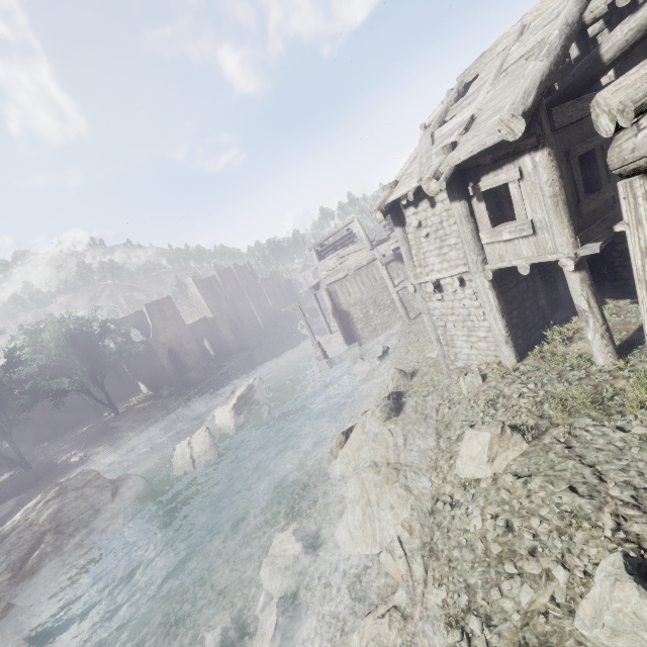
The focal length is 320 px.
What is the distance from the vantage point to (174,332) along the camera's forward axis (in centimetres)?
4094

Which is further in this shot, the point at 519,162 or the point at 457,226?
the point at 457,226

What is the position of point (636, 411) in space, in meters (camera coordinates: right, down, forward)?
(5.66, 1.60, 5.85)

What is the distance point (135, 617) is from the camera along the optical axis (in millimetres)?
10094

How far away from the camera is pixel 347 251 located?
26984 millimetres

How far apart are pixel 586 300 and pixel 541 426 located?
2984mm

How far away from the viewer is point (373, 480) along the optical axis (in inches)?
334

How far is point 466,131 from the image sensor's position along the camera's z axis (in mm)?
8430

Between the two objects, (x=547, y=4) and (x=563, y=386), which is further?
(x=547, y=4)

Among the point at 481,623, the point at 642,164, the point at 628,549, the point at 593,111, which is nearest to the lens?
the point at 642,164

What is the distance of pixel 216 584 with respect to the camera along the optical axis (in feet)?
31.5

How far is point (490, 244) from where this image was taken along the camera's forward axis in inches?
340

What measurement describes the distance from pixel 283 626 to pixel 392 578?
2621 millimetres

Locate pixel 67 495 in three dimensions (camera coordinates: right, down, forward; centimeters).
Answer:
(-1229, 827, 1552)

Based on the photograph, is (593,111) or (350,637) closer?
(593,111)

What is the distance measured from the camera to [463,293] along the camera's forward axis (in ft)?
32.7

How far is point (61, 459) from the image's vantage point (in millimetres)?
26562

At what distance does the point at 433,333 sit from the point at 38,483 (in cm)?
3009

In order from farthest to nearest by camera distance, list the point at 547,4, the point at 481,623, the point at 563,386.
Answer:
1. the point at 547,4
2. the point at 563,386
3. the point at 481,623

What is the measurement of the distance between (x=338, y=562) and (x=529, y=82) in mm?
11121

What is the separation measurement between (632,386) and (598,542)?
139 inches

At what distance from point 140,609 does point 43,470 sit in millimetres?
21646

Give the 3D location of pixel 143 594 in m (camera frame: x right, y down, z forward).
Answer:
(-6.11, 9.18, 10.95)
